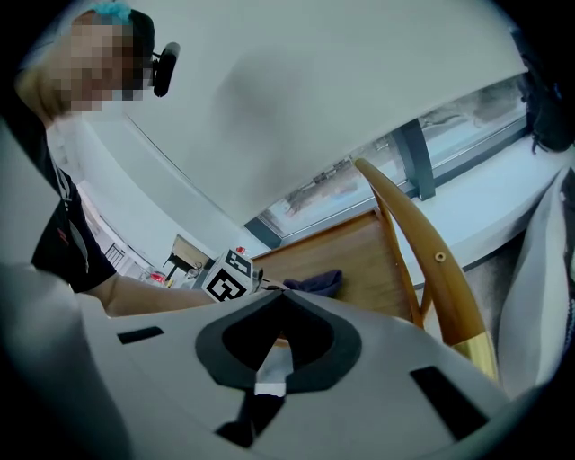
Measure how far the point at (x=168, y=235) and the point at (x=344, y=241) are from each other.
a) 156 centimeters
b) 95 centimeters
c) 422 centimeters
d) 257 centimeters
b) 95 centimeters
Is the point at (x=341, y=257) nearer the camera than the point at (x=168, y=235), or is it the reverse?
a) the point at (x=168, y=235)
b) the point at (x=341, y=257)
b) the point at (x=341, y=257)
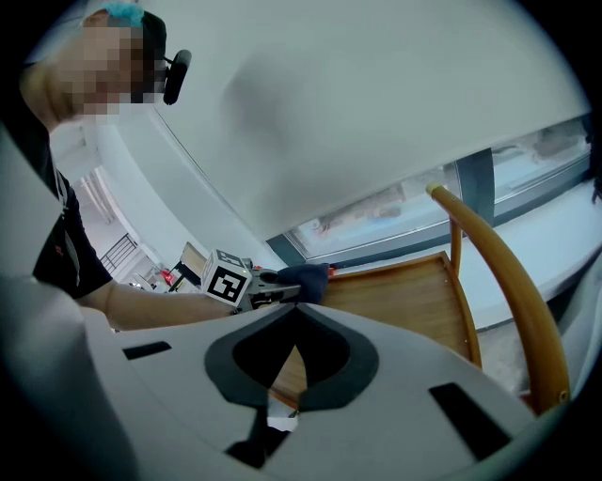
Measure how far the point at (x=226, y=142) and the point at (x=233, y=197) are from each other.
a) 34 centimeters
b) 50 centimeters
c) 24 centimeters
c) 24 centimeters
Is the point at (x=226, y=142) nearer the camera than the point at (x=197, y=210), or is it the reverse?
a) the point at (x=226, y=142)
b) the point at (x=197, y=210)
a) the point at (x=226, y=142)
